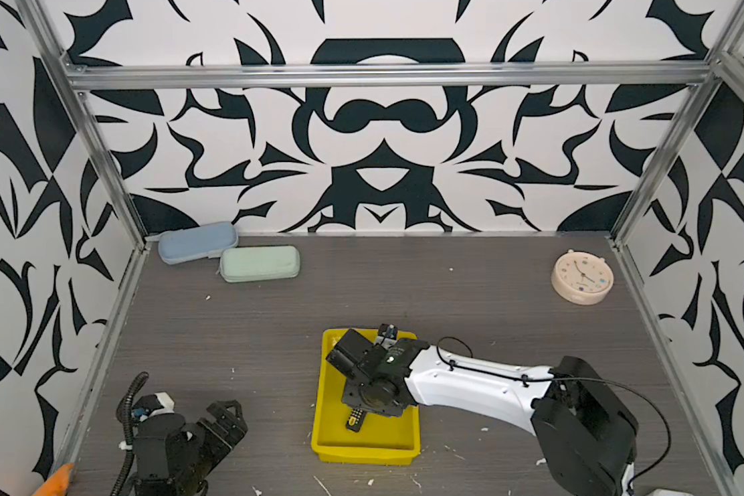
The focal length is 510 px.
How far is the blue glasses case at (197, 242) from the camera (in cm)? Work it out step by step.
Actual size ≈ 18.4 cm
Opposite edges: (157, 250), (237, 233)
Size in pixels = sqrt((237 - 157)^2 + (250 - 233)^2) = 82 px
Depth = focal length * actual size / size in pixels = 510 * 18.4 / 82 = 114.4 cm
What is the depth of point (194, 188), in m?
1.17
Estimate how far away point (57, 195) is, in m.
0.97
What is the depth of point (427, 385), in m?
0.62
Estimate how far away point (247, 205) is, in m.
1.22
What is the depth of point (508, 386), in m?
0.55
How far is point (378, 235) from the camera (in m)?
1.25
